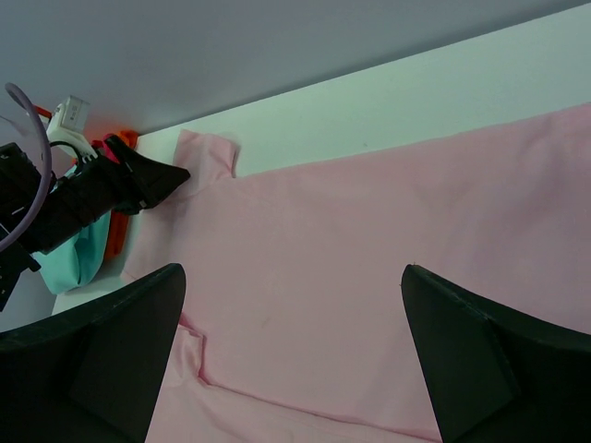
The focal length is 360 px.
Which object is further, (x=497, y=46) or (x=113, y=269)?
(x=113, y=269)

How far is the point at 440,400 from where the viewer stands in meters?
0.109

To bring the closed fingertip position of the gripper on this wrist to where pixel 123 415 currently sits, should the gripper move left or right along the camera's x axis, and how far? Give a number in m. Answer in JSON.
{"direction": "left", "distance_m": 0.043}

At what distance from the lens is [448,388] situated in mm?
103

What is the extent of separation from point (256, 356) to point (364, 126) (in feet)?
0.847

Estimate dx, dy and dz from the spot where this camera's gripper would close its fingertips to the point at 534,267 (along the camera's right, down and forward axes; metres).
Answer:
(0.167, 0.013, 0.096)

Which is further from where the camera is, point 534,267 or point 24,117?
point 24,117

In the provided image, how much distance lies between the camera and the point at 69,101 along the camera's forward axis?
417 mm

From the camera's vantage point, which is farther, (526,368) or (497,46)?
(497,46)

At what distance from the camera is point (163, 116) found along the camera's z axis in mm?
585

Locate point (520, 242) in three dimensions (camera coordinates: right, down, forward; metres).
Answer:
(0.160, 0.016, 0.254)

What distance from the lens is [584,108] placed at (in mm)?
252

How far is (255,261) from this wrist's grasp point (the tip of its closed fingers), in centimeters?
26.3

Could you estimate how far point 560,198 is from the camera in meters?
0.246

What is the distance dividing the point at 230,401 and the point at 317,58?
374 millimetres

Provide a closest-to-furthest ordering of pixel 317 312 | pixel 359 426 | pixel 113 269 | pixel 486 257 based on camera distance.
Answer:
pixel 486 257, pixel 359 426, pixel 317 312, pixel 113 269

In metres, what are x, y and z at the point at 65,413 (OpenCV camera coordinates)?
(-0.047, 0.040, 0.074)

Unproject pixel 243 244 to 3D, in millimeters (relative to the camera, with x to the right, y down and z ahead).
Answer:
(-59, 28, 427)

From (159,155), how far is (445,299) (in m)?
0.588

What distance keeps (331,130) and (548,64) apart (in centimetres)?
19.5

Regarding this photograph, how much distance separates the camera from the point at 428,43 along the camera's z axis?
1.140 feet

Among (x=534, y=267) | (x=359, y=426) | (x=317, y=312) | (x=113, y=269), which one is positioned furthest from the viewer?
(x=113, y=269)

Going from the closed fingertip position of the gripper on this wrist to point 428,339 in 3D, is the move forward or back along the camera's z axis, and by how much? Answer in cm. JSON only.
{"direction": "back", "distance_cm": 3.2}

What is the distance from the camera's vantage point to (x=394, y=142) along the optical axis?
0.338 metres

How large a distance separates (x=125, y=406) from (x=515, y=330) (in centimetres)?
10.0

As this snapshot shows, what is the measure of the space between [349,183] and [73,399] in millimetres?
309

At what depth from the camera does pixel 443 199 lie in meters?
0.296
